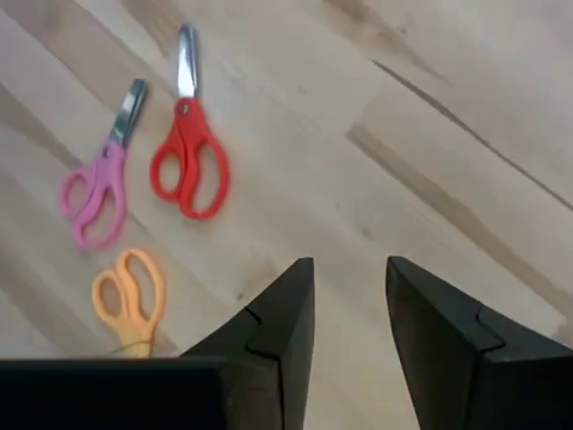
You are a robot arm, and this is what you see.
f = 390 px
If I drew a straight line from the surface at <23, 189> to the surface at <137, 286>, how long would it be? 12.5 cm
Report the depth value at the surface at <94, 171>. 28.2 cm
In the actual world, the surface at <374, 185> is how far from the surface at <349, 37>? 8.8 cm
So which is further, the surface at <444, 123> or the surface at <23, 189>? the surface at <23, 189>
Give me the direct distance from the surface at <94, 171> to the surface at <444, 123>. 23.4 cm
